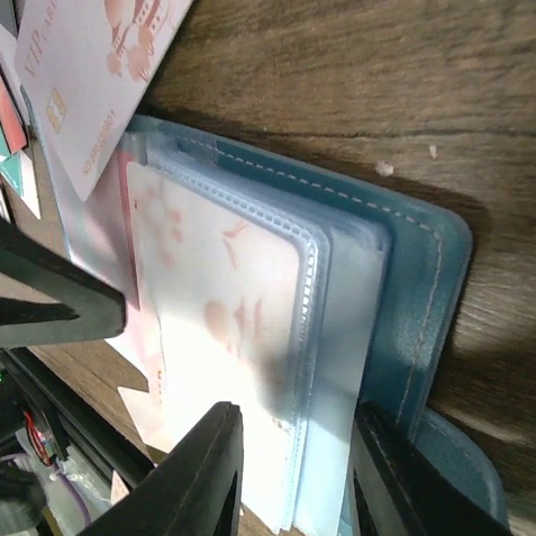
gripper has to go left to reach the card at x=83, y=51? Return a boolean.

True

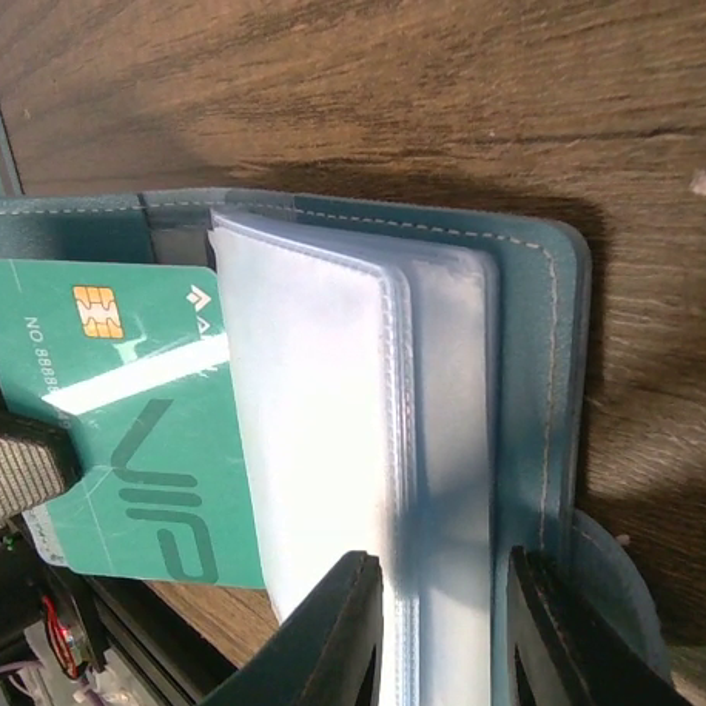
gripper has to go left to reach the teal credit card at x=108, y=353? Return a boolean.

True

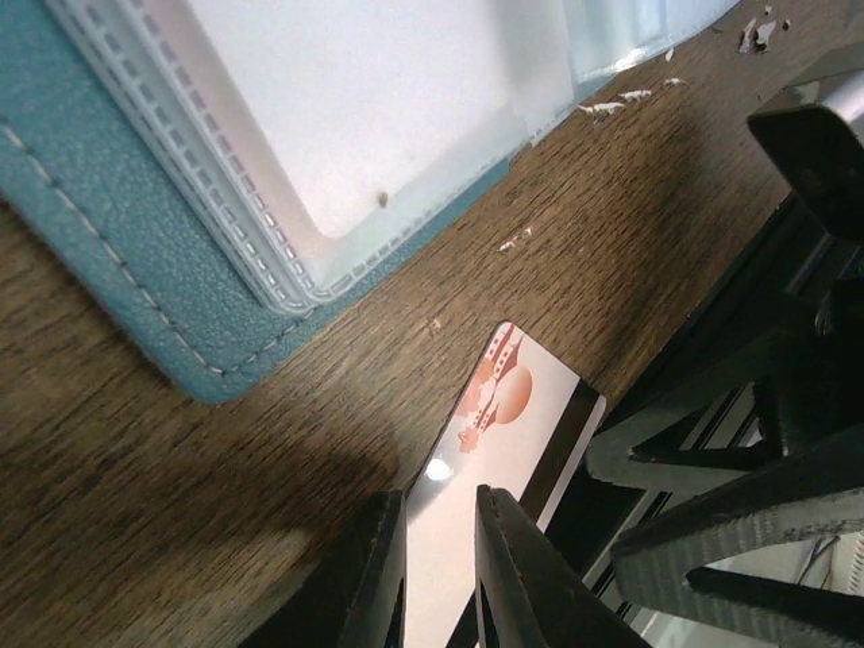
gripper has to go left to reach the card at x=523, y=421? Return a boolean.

False

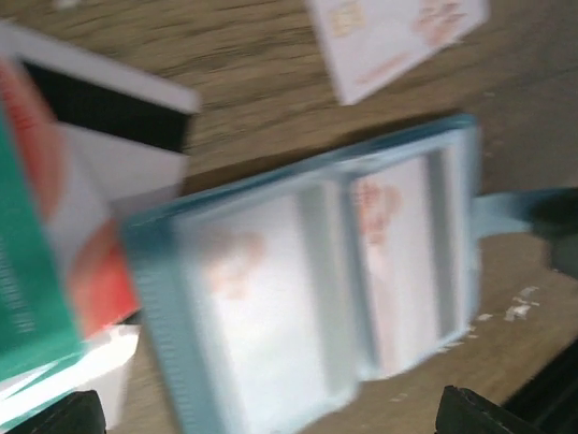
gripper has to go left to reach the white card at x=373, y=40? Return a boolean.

False

